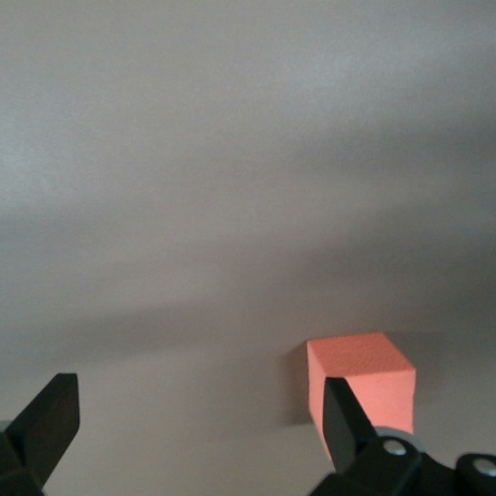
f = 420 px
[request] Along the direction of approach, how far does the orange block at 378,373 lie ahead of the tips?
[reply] 10.6 cm from the fingertips.
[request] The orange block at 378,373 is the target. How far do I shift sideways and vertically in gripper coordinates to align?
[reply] Move 10.9 cm to the right and 3.3 cm down.
